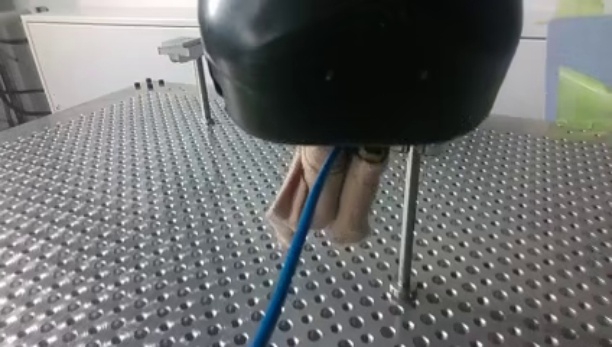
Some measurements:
Question: Find out if the spot at pixel (57, 247) is farther than 0.7 m from the camera
Answer: no

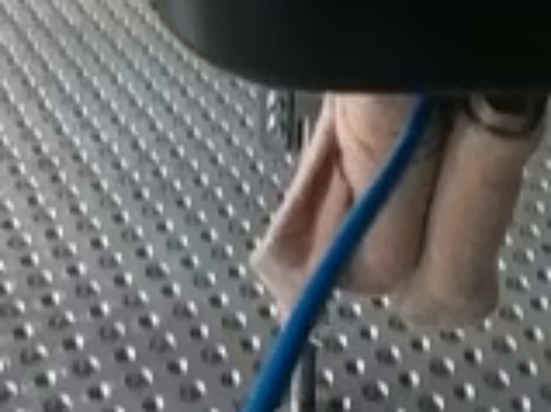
Question: Find out if the spot at pixel (518, 257) is farther than 0.92 m from the camera
Answer: no

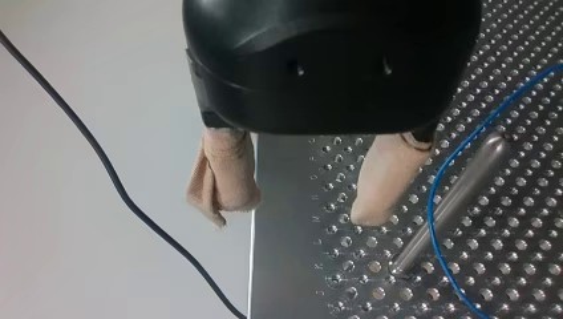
Question: Find out if the post seen at (457, 193) is farther than 0.5 m from the camera
Answer: no

